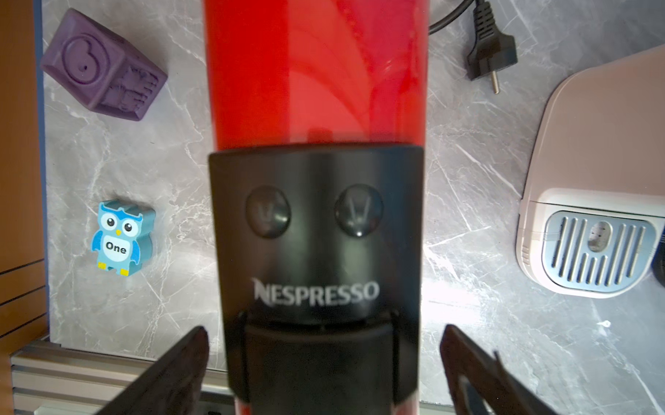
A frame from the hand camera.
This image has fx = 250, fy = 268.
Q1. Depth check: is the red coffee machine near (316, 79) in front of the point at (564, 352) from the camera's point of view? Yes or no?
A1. yes

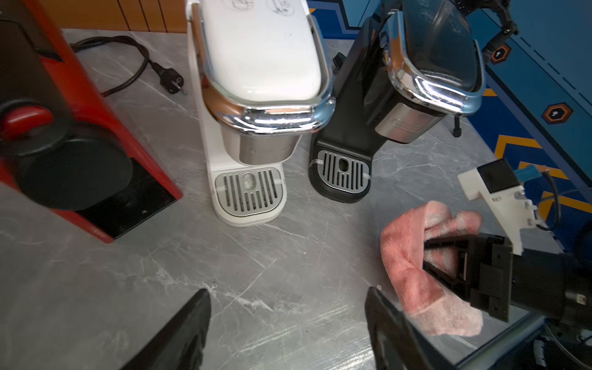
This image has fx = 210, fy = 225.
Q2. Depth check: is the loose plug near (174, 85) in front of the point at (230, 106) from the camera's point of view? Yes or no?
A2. no

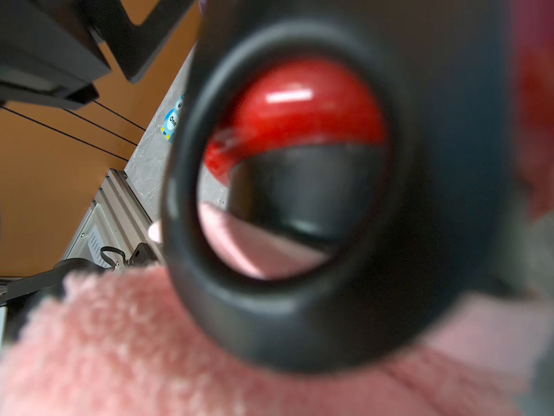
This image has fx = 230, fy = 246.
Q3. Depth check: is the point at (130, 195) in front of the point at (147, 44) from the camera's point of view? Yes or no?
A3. no

